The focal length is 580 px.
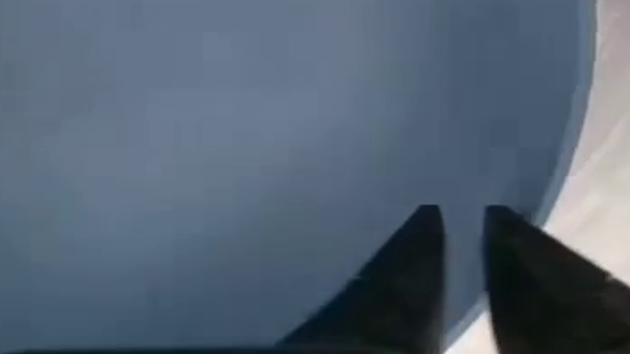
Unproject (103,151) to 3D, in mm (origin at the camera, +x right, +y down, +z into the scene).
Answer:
(-60, -8, 180)

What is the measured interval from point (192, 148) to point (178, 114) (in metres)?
0.011

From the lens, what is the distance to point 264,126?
170 mm

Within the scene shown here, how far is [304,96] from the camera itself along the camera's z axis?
165 millimetres

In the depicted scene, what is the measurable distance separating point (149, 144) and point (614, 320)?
0.474ft

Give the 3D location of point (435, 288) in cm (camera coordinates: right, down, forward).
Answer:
(1.5, 1.4, 7.4)

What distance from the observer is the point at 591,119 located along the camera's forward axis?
5.87 inches

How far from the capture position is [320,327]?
0.212 ft

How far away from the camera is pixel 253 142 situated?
17.2 cm

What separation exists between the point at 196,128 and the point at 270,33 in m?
0.035

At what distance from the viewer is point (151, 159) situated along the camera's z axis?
0.178 m

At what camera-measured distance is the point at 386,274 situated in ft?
0.250

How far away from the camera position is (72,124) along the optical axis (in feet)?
0.593

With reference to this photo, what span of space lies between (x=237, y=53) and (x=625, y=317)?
0.434ft

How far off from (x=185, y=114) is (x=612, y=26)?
0.401 ft

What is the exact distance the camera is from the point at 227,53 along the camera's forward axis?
0.170m

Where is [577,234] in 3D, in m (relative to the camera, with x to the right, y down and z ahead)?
(0.075, 0.017, 0.158)
